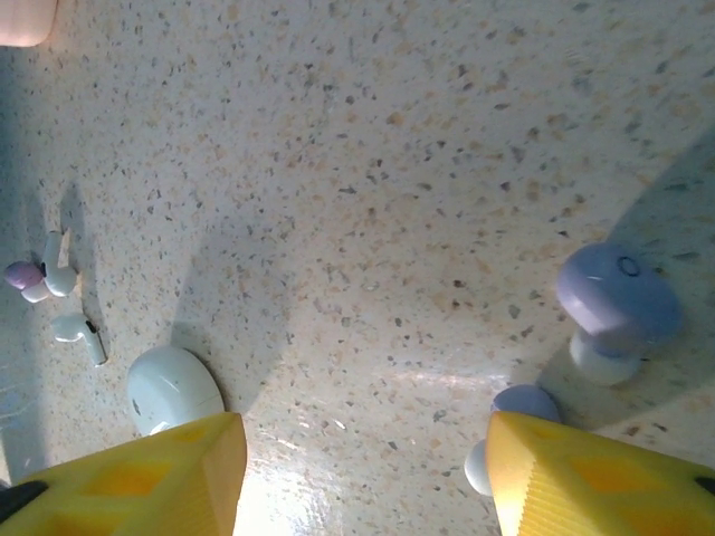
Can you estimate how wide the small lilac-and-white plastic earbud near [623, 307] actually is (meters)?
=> approximately 0.020 m
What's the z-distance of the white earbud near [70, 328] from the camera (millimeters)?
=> approximately 224 mm
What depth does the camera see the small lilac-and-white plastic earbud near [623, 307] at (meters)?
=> approximately 0.074 m
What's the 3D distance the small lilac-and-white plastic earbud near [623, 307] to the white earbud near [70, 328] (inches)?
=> approximately 9.7 in
